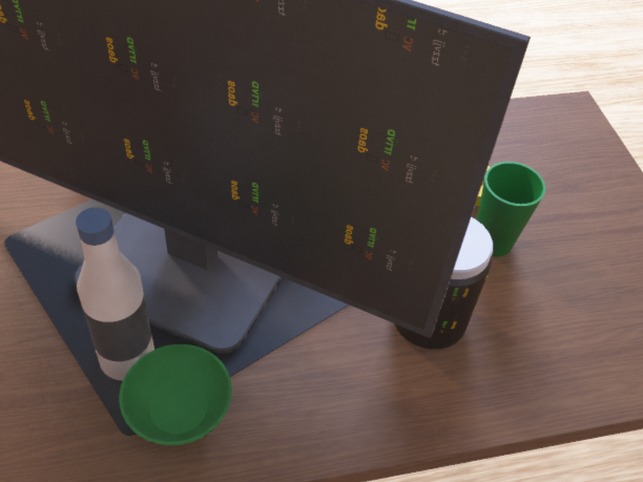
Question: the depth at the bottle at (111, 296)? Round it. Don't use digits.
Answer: Seventy-one centimetres.

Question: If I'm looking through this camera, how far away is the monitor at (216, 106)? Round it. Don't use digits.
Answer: Sixty-eight centimetres.

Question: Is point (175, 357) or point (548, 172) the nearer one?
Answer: Point (175, 357).

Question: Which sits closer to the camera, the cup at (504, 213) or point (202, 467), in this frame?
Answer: Point (202, 467).

